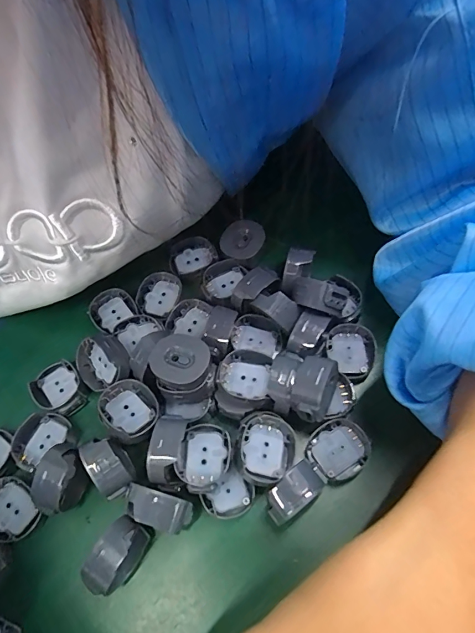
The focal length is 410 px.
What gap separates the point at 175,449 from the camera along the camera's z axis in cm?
17.0

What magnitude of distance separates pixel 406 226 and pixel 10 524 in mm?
234

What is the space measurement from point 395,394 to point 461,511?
6.0 cm

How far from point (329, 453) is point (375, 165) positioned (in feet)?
0.443

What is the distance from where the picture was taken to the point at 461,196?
0.185 meters

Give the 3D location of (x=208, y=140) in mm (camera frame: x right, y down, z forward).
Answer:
(-12, -73, 173)

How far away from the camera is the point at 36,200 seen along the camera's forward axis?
175mm

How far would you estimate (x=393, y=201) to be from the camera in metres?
0.199

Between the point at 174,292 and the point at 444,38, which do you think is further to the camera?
the point at 174,292

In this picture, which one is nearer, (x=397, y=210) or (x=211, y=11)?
(x=211, y=11)

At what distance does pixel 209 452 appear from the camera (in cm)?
18.0

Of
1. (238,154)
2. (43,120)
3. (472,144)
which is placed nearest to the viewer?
(43,120)

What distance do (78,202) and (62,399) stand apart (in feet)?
0.332

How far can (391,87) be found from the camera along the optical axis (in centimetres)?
16.2

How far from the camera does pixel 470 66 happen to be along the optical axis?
0.469 feet

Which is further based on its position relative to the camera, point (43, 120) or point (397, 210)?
point (397, 210)

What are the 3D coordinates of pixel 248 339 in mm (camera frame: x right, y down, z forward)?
(6, 13, 219)

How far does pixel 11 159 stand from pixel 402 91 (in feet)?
0.511

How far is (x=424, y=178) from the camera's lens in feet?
0.603

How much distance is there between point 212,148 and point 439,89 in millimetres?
89

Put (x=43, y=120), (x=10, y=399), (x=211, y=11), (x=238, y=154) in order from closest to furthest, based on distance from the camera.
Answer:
(x=211, y=11) → (x=43, y=120) → (x=238, y=154) → (x=10, y=399)

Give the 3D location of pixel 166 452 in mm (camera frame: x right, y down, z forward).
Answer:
(-30, 57, 170)

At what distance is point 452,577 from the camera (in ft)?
0.291
